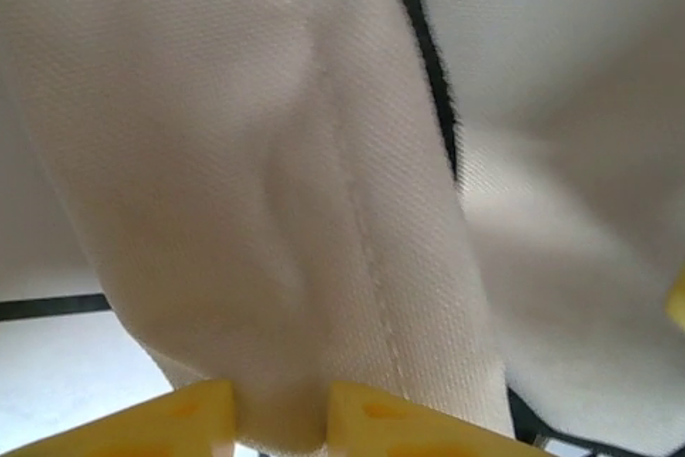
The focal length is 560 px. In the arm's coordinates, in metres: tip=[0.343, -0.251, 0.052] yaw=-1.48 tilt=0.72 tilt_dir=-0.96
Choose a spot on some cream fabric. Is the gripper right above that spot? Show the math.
Cream fabric: at (206, 43)
Going straight down, the gripper lands at: (282, 406)
Error right in the picture ≈ -0.012 m
Error up in the picture ≈ 0.058 m
Picture right, in the arm's axes = (cos(yaw), sin(yaw)) = (cos(-1.48), sin(-1.48)) = (0.091, -0.996)
Picture up, in the arm's axes = (-sin(yaw), cos(yaw)) = (0.996, 0.091)
Move = error right × picture right + error up × picture up = -0.012 × (0.091, -0.996) + 0.058 × (0.996, 0.091) = (0.057, 0.017) m
New position = tip + move = (0.343, -0.251) + (0.057, 0.017) = (0.400, -0.234) m
Distance to move = √(0.057² + 0.017²) = 0.059 m
Lined up (within 0.02 m)? 0.059 ≥ 0.02, so no
